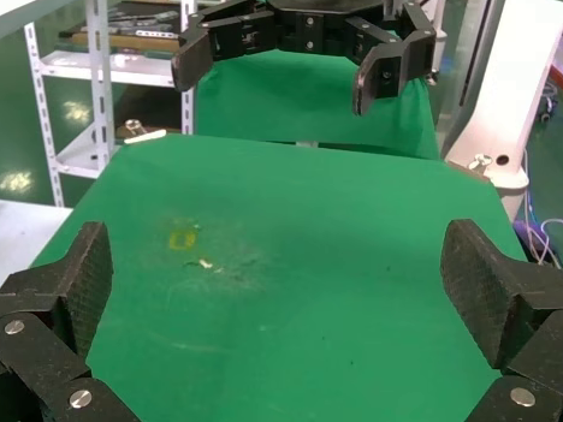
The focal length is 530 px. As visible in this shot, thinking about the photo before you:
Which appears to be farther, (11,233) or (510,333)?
(11,233)

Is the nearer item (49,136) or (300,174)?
(300,174)

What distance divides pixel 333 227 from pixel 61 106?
2450mm

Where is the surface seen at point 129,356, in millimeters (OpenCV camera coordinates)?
(-148, 141, 499)

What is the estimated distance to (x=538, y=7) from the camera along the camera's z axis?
1.693 meters

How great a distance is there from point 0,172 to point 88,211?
1838 mm

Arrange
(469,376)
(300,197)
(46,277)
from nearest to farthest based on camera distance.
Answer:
(46,277), (469,376), (300,197)

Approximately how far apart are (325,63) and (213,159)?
23.48 inches

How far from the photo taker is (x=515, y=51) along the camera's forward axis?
1.769 m

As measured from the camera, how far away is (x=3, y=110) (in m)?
2.674

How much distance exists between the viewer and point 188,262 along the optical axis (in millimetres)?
620

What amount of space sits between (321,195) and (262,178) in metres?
0.092

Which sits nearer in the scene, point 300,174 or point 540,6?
point 300,174

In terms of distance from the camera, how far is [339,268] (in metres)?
0.640

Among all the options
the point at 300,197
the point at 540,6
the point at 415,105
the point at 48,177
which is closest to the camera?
the point at 300,197

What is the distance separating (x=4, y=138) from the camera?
243.8cm

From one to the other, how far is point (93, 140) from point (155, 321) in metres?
1.390

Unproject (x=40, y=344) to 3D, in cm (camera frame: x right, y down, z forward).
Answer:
(-4.6, 2.6, 9.7)

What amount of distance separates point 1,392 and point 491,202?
78.9cm

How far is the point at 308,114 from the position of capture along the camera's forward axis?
1381 millimetres

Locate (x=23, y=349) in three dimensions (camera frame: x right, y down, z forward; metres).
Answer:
(-0.049, 0.026, 0.095)

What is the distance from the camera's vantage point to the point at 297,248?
666mm

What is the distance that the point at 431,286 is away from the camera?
2.075 ft
